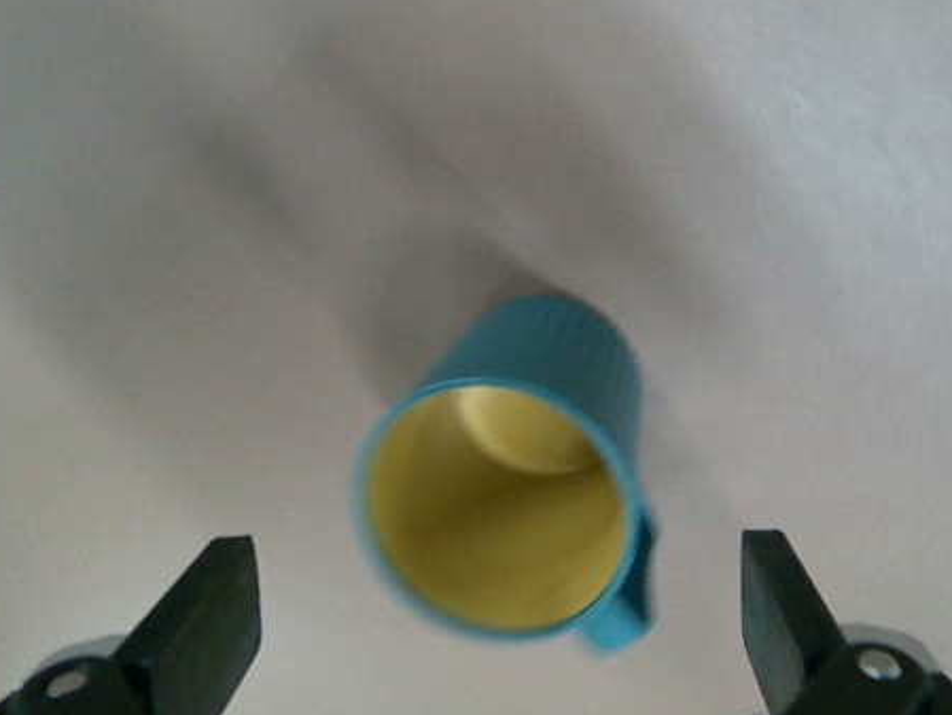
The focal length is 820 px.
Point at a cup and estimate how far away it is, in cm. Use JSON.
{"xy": [503, 518], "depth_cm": 28.0}
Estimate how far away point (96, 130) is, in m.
0.32
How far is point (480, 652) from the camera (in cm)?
34.0
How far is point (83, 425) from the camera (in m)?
0.35
